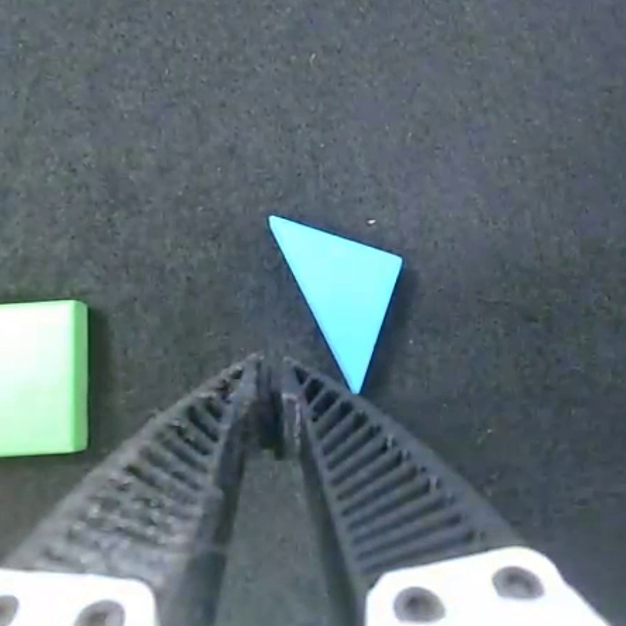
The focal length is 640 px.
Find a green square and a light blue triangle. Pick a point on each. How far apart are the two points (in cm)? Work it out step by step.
Green square: at (9, 365), depth ≈ 15.2 cm
Light blue triangle: at (347, 278), depth ≈ 15.2 cm
Gap in the image plane ≈ 8.2 cm
Depth gap = 15.2 − 15.2 = 0.0 cm
Total distance = √(gap in the image plane² + depth gap²) = √(8.2² + 0.0²) = 8.2 cm
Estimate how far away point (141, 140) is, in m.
0.167
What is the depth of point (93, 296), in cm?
16.2
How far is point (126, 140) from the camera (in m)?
0.167
